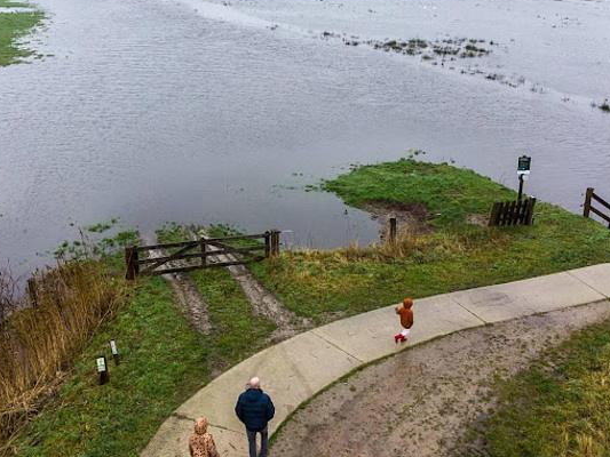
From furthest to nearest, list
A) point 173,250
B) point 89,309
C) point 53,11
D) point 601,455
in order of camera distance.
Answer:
1. point 53,11
2. point 173,250
3. point 89,309
4. point 601,455

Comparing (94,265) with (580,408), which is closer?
(580,408)

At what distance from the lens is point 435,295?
15871 mm

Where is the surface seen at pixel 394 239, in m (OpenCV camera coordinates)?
(2.77, 0.33, 18.79)

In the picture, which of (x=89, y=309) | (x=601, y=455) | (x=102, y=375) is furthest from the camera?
(x=89, y=309)

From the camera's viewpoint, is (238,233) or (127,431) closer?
(127,431)

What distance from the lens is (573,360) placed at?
514 inches

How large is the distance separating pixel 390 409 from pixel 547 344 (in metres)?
4.39

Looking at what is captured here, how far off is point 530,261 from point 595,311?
2948 millimetres

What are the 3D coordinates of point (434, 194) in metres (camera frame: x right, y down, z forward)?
(4.99, -1.31, 23.36)

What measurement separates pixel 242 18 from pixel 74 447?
69.0m

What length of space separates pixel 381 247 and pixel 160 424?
9.44 m

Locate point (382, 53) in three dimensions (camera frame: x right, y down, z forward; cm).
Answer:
(673, -1521, 5196)

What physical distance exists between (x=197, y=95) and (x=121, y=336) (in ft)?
87.0

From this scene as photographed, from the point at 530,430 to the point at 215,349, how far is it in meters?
6.67

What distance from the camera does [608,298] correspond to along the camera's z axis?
51.0 ft

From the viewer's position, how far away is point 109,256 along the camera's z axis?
62.2 feet

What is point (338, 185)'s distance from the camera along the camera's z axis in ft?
80.9

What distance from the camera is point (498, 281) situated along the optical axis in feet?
54.2

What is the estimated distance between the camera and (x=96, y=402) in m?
11.9

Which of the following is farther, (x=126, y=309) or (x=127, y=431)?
(x=126, y=309)

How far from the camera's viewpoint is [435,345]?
13.6 metres

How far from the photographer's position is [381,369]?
1273 cm
